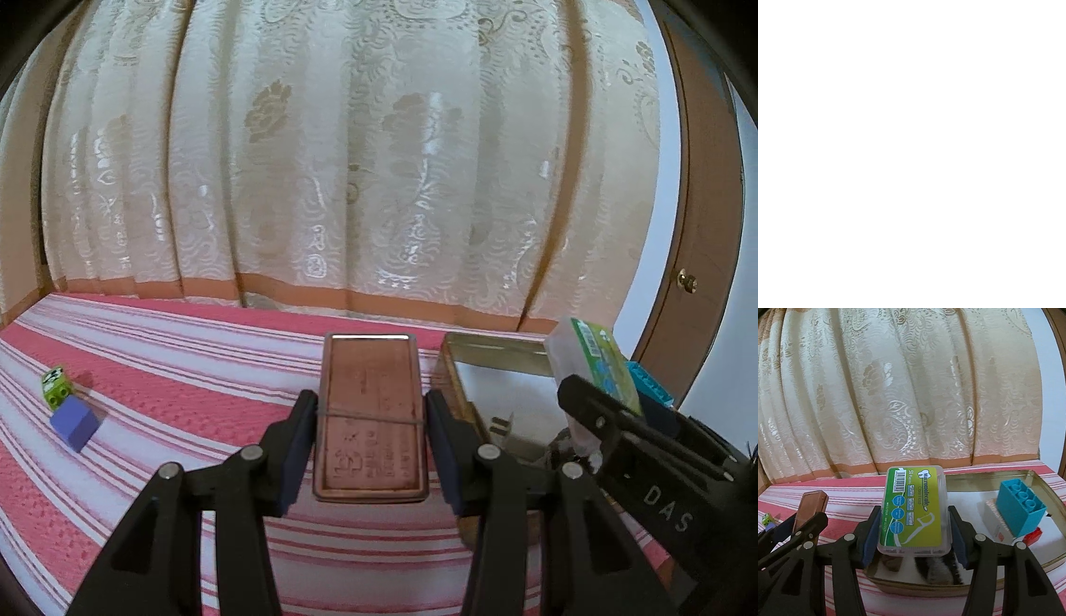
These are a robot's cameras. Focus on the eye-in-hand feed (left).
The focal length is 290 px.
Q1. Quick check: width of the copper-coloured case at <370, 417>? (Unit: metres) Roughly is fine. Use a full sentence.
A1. A grasp on the copper-coloured case at <370, 417> requires a jaw opening of about 0.04 metres.

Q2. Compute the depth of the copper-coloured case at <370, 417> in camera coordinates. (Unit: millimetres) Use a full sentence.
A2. From the viewpoint of this photo, the copper-coloured case at <370, 417> is 108 millimetres away.

